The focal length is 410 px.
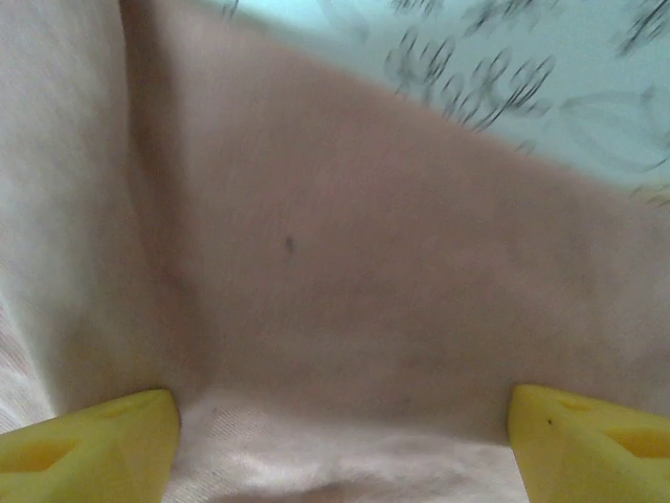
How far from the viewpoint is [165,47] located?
0.291 ft

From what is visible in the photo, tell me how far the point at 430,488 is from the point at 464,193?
0.08 m

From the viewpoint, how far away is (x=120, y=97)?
87 mm

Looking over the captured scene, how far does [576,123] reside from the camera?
89 mm

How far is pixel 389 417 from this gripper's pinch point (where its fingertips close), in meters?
0.02

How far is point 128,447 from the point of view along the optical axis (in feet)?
0.24

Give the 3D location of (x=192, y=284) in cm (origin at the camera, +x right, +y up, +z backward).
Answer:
(-3.4, -0.8, -9.6)

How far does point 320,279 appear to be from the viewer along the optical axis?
97 mm

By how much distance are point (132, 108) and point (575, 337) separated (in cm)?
11.5

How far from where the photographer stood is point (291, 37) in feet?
0.29

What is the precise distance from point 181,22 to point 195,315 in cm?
6.5

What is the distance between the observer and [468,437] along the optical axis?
0.10 m

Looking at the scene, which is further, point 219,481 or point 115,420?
point 219,481

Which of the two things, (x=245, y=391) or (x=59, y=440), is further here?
(x=245, y=391)

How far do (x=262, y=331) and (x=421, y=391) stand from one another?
0.04 metres

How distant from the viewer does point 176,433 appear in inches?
3.72

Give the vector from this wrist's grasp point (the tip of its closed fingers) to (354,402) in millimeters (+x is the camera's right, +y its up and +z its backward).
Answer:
(3, -2, -8)

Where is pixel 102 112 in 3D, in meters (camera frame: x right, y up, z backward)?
(-0.050, 0.029, -0.086)

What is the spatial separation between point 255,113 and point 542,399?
0.09m

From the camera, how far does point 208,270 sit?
0.10 m

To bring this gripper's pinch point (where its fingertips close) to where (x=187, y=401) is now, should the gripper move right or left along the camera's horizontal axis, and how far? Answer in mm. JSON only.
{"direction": "left", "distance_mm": 38}

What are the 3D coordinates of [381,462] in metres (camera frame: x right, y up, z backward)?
(0.011, -0.055, -0.105)

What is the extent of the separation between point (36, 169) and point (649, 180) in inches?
5.25

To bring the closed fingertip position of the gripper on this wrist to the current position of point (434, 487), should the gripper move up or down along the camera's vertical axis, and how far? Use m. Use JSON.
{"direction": "down", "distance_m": 0.026}
